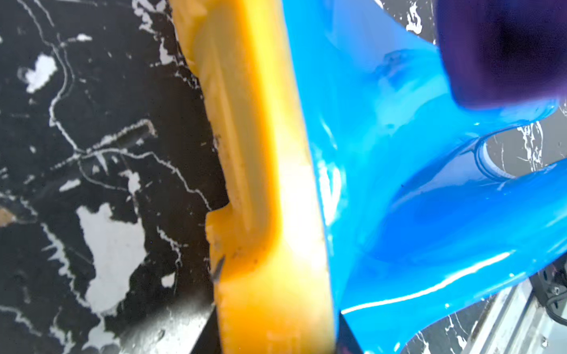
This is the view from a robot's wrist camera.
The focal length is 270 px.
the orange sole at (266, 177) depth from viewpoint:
0.065 m
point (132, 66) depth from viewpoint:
0.115 m
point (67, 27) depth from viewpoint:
0.104 m
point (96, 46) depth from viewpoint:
0.108 m
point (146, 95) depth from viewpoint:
0.118 m
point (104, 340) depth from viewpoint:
0.113 m
